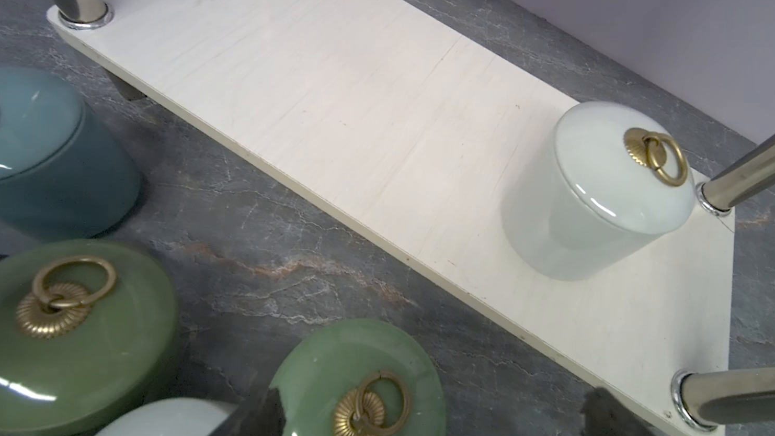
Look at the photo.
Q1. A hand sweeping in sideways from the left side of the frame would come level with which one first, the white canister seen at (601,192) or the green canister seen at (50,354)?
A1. the green canister

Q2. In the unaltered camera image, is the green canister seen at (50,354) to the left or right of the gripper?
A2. left

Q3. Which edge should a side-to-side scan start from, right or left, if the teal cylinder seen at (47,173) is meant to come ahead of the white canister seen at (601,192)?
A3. left

